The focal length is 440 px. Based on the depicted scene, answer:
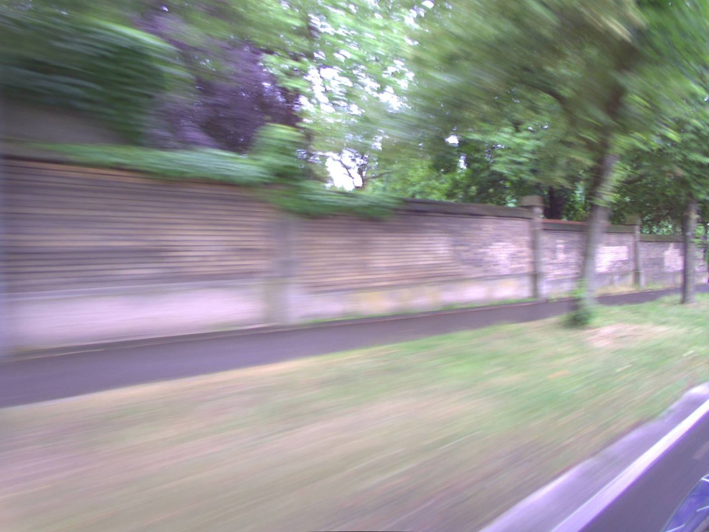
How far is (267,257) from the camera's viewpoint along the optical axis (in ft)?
25.1

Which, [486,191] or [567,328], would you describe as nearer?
[567,328]

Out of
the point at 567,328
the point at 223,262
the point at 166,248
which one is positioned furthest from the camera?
the point at 567,328

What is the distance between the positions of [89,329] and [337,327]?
12.1 feet

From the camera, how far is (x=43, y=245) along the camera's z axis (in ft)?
18.6

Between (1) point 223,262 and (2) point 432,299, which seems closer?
(1) point 223,262

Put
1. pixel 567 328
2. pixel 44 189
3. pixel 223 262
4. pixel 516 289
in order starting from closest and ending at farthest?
pixel 44 189
pixel 223 262
pixel 567 328
pixel 516 289

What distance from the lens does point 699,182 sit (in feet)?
41.0

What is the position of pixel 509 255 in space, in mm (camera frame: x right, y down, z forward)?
(4436, -291, 12490)

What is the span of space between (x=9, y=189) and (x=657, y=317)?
37.9 feet

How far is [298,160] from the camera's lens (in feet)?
24.9

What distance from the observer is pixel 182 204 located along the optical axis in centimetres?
669

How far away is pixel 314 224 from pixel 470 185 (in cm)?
2518

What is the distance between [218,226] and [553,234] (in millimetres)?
11079

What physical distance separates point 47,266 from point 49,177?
1098mm

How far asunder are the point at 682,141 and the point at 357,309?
11.1 meters

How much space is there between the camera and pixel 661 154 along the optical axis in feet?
38.4

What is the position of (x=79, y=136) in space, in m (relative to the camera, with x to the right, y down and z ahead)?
(-3.81, -1.73, 6.15)

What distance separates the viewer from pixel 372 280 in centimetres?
922

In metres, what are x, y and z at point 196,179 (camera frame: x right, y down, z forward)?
(-2.42, -1.28, 6.80)

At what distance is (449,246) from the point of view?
35.4ft

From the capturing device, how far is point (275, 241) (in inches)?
305
